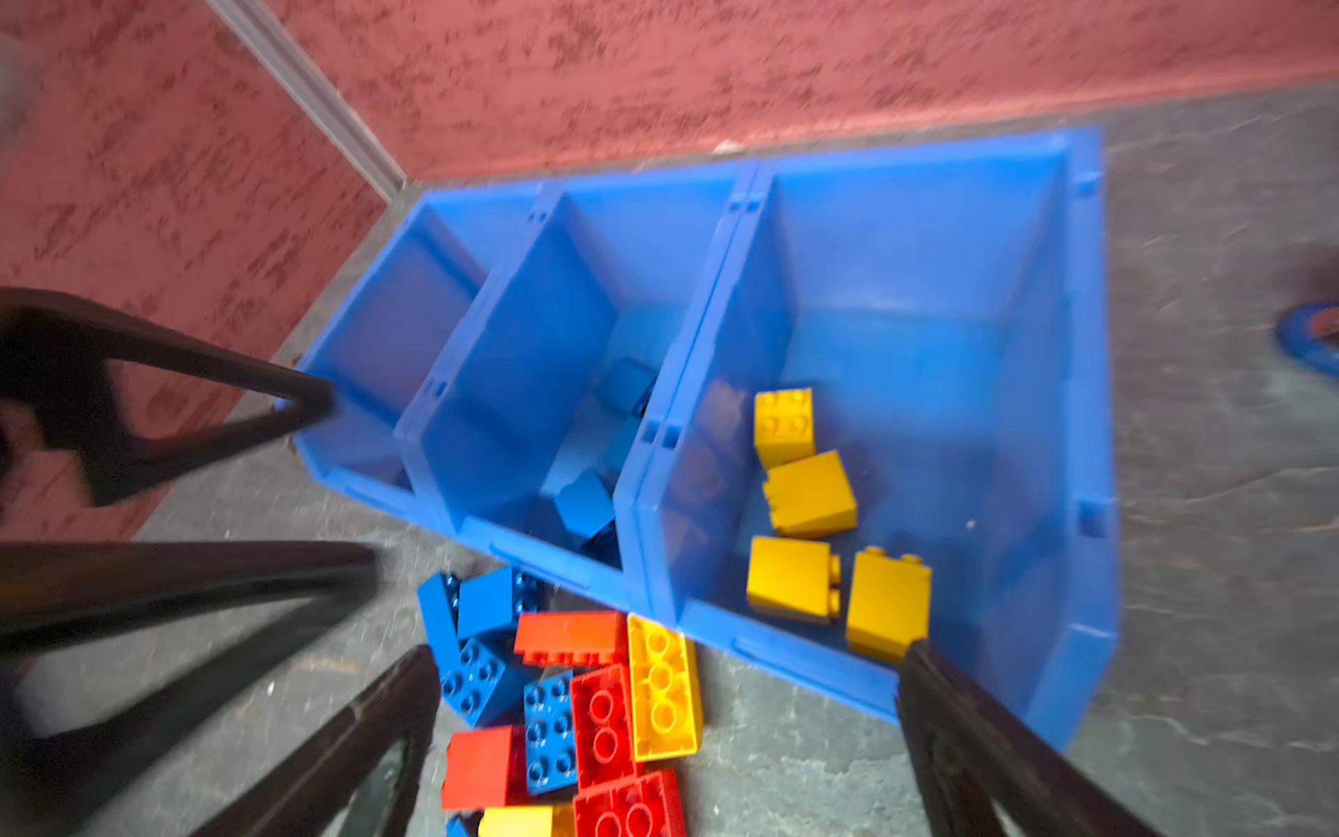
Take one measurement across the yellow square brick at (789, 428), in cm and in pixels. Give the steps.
Physical size ≈ 3.1 cm
Edges: (754, 430), (812, 427)
Apparent size = sqrt((812 - 754)^2 + (430 - 427)^2) = 58 px
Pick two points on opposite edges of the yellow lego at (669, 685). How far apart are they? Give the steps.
Physical size ≈ 3.6 cm
Edges: (630, 688), (697, 684)
Apparent size = sqrt((697 - 630)^2 + (688 - 684)^2) = 67 px
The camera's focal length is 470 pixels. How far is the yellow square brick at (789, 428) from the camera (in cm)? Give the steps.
Distance from the camera = focal length * physical size / apparent size = 470 * 3.1 / 58 = 25.1 cm
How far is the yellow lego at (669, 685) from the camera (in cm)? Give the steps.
Distance from the camera = focal length * physical size / apparent size = 470 * 3.6 / 67 = 25.3 cm
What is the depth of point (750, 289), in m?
0.252
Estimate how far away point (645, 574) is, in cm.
21.2
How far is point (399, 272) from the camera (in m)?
0.387
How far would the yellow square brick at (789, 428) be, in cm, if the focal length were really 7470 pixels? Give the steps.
Distance from the camera = focal length * physical size / apparent size = 7470 * 3.1 / 58 = 399.3 cm
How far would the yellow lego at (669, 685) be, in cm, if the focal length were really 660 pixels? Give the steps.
Distance from the camera = focal length * physical size / apparent size = 660 * 3.6 / 67 = 35.5 cm
